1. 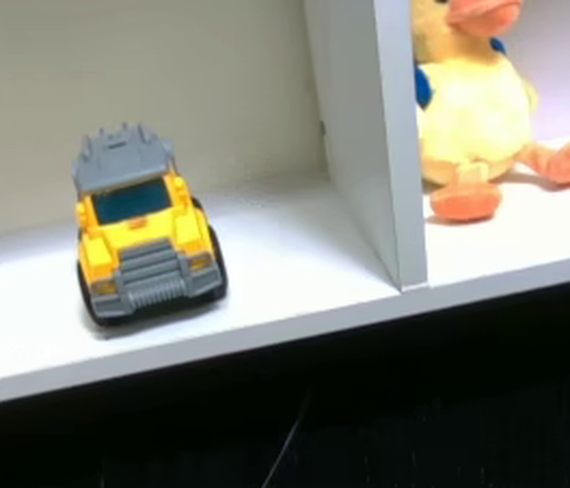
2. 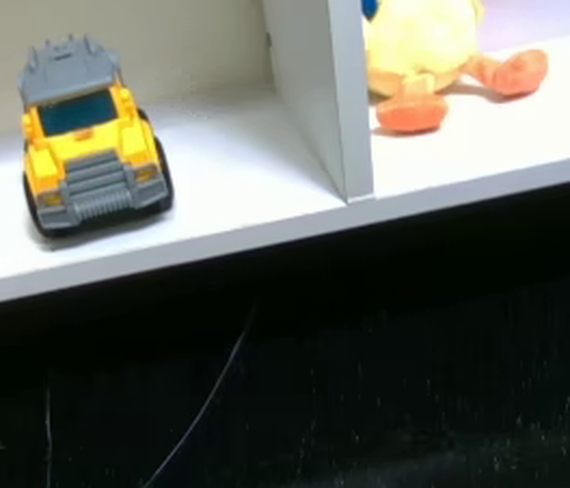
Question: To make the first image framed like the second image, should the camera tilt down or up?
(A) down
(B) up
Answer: (A)

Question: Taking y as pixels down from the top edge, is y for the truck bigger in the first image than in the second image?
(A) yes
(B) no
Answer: (A)

